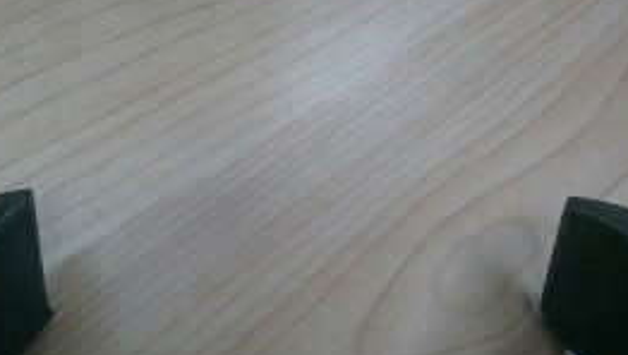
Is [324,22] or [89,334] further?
[324,22]

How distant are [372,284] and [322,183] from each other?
2.2cm

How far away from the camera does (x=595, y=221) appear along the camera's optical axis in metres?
0.08

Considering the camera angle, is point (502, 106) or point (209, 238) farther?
point (502, 106)

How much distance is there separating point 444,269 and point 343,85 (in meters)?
0.04

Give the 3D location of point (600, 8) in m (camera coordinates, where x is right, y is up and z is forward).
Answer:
(0.069, 0.041, 0.138)

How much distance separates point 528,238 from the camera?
0.11 m

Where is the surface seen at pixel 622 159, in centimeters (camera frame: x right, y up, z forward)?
(6.3, 0.4, 11.7)

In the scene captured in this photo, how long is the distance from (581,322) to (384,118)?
0.176 ft

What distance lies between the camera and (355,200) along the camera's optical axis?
105 mm

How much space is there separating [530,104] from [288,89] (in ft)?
0.17

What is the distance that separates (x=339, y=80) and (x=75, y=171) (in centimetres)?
6.0

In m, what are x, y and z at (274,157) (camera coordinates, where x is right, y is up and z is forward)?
(-0.008, 0.004, 0.108)

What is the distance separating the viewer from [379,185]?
0.353 feet

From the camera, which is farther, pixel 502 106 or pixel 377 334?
pixel 502 106

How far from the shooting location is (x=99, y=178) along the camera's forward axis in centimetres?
10.0

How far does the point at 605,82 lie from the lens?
127 mm

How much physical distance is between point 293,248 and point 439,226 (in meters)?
0.03

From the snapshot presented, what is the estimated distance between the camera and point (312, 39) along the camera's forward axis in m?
0.12

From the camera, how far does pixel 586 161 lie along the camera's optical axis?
0.12 metres

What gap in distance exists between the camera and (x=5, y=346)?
6.7 cm
